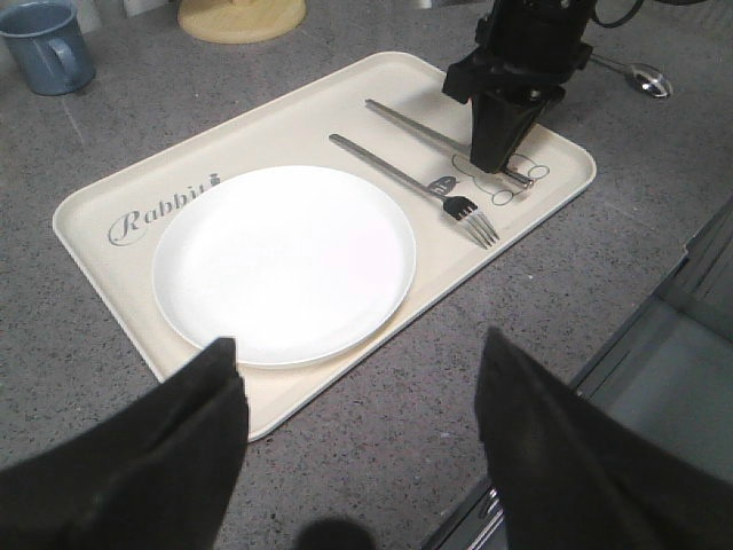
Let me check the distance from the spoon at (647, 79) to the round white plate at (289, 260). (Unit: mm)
Approximately 405mm.

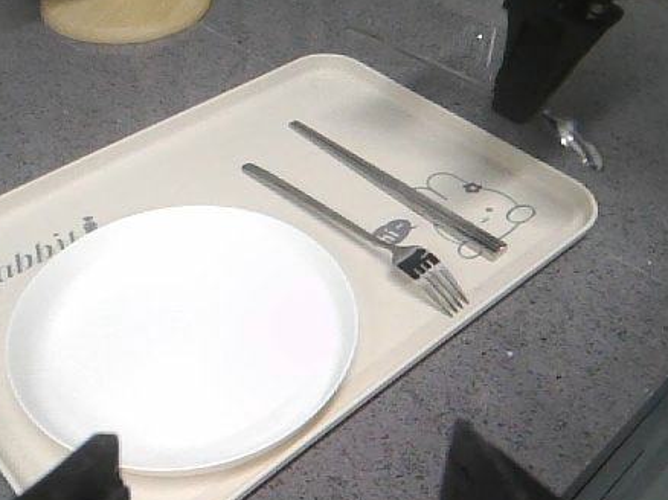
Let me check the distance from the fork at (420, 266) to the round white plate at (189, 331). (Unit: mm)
Approximately 135mm.

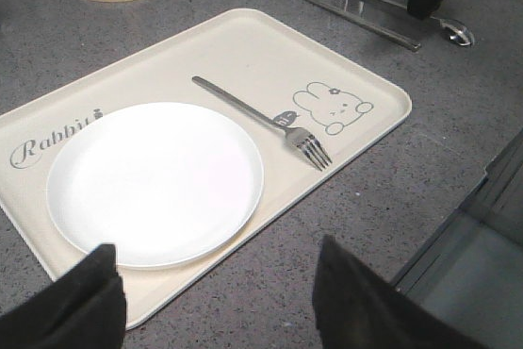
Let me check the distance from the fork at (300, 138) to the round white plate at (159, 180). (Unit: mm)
Approximately 134mm.

